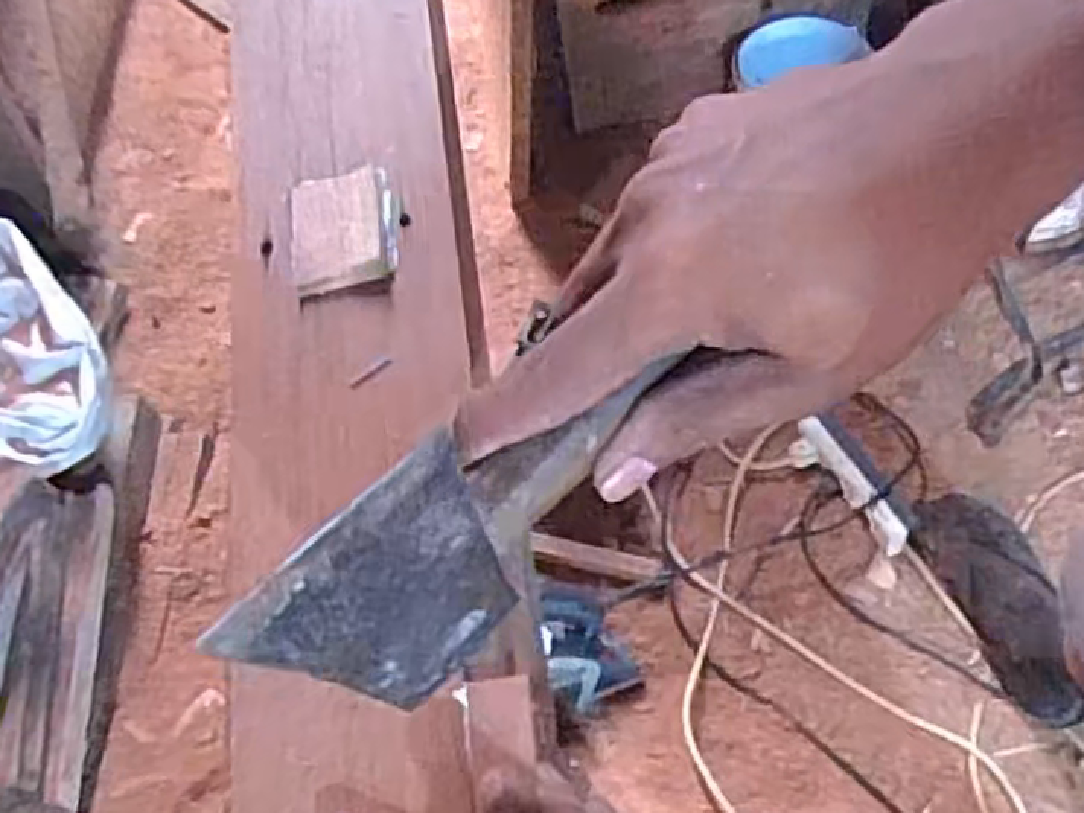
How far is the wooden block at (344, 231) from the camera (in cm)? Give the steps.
Edges: (344, 173), (344, 290)
Physical size: about 5.1 cm
Size in the image = 290 - 173 = 117 px
Focal length: about 1110 px
Distance = focal length * physical size / size in the image = 1110 * 5.1 / 117 = 48.4 cm
